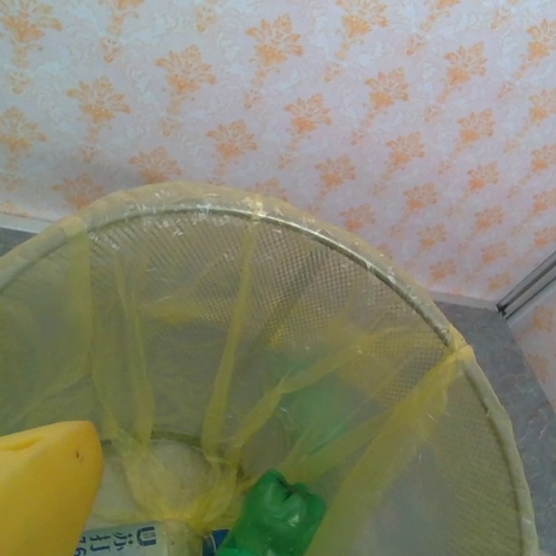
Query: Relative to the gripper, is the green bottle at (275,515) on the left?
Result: Yes.
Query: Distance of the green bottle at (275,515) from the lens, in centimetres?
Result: 34.7
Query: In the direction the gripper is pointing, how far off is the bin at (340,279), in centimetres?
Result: 20.6
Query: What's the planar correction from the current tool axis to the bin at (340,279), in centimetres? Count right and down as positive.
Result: (0.7, 6.9)
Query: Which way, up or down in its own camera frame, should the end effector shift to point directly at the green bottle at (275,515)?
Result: down
